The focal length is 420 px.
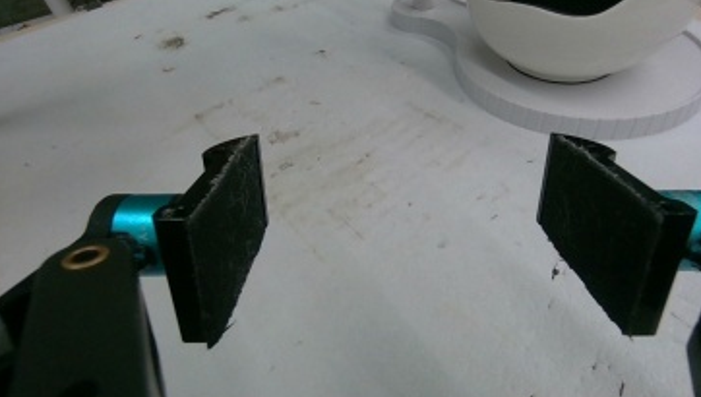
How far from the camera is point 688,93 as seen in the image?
0.788 ft

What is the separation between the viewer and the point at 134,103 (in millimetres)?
339

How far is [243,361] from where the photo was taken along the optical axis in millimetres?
178

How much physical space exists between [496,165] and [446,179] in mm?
31

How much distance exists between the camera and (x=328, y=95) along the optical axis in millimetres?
310

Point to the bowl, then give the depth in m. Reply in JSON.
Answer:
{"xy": [589, 22], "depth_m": 0.207}

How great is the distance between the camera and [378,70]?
0.326m

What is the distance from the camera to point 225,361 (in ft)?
0.588

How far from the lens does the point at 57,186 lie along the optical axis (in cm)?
27.7

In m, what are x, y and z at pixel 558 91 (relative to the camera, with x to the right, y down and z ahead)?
(0.132, -0.067, 0.257)

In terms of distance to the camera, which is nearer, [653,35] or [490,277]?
[490,277]

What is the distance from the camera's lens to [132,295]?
63 millimetres

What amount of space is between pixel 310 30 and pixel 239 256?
345 millimetres

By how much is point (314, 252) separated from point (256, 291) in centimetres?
3.3

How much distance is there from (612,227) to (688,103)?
0.723ft

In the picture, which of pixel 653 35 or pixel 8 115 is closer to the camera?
pixel 653 35

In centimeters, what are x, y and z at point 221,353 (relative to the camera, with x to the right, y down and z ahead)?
(-5.4, 6.5, 18.2)

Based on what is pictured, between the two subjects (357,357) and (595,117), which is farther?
(595,117)
